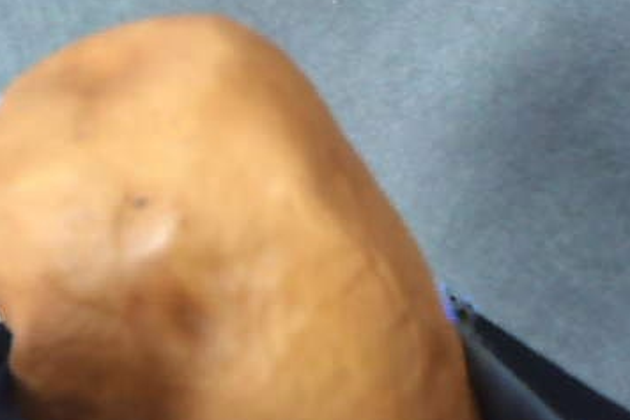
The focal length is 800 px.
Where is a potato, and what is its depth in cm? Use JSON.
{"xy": [222, 305], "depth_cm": 8.4}
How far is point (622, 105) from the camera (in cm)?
25.6
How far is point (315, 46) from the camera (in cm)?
27.9
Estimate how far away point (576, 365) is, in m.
0.25
